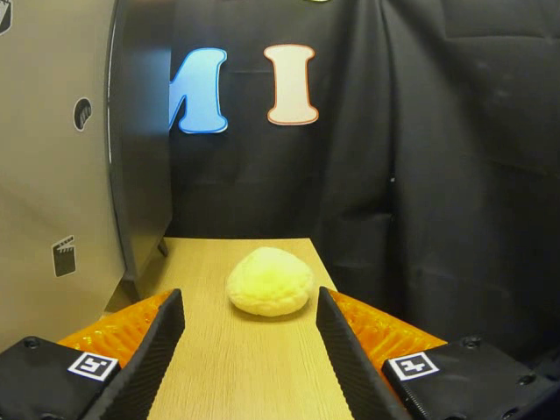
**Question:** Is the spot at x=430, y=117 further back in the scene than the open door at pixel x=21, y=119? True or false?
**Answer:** True.

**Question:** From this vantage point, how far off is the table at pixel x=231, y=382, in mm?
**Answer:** 308 mm.

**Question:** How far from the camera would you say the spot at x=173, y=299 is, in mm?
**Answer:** 136 mm.

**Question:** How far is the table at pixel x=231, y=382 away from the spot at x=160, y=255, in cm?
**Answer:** 42.0 cm.

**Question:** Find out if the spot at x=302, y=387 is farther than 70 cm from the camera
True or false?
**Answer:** False.

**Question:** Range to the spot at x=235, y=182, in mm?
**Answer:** 741 mm.

